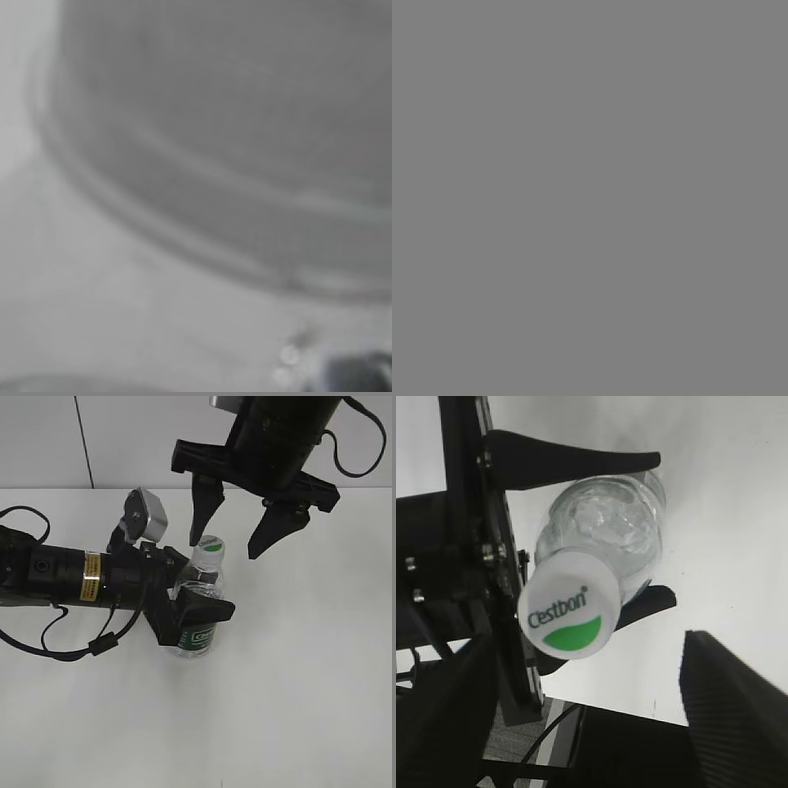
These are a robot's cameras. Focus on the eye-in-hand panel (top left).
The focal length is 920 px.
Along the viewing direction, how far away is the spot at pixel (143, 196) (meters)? 0.339 meters
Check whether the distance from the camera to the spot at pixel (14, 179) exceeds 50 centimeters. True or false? False
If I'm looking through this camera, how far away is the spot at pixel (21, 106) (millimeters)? 318 millimeters
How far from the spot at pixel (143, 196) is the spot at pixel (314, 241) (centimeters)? 6.3 centimeters
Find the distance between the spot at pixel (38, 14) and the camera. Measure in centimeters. 35.9 centimeters
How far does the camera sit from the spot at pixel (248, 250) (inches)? 13.2 inches
